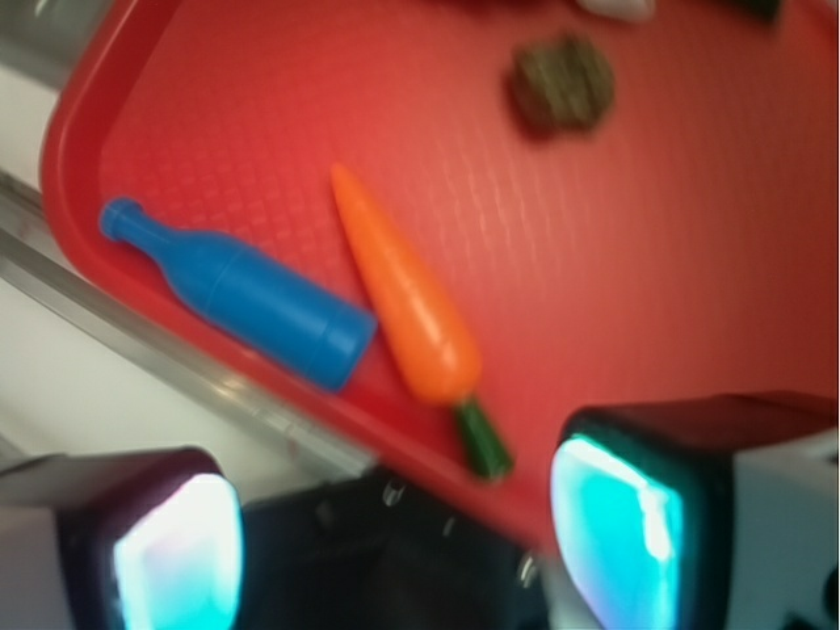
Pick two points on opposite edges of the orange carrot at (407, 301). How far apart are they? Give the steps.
Physical size ≈ 12.6 cm
Endpoints: (334, 165), (500, 474)
Size in pixels = √((500 − 334)² + (474 − 165)²) = 351 px
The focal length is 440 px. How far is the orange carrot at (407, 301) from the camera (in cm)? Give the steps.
Depth = focal length × physical size ÷ size in pixels = 440 × 12.6 ÷ 351 = 15.8 cm
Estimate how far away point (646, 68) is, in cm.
16.9
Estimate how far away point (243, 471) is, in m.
0.17
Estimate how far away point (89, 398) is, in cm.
17.1
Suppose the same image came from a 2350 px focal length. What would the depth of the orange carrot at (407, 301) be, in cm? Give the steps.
Depth = focal length × physical size ÷ size in pixels = 2350 × 12.6 ÷ 351 = 84.4 cm
